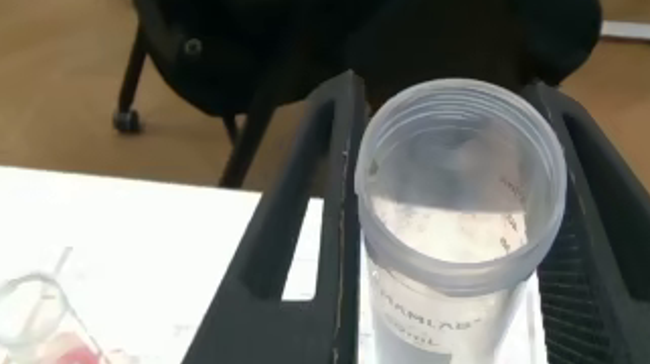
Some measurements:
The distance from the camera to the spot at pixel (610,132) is 143 centimetres.
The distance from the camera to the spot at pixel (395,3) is 76 centimetres.
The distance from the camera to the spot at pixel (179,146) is 148 centimetres.
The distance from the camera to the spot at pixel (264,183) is 140 centimetres.
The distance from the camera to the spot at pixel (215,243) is 44 centimetres.
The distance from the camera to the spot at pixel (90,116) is 156 centimetres.
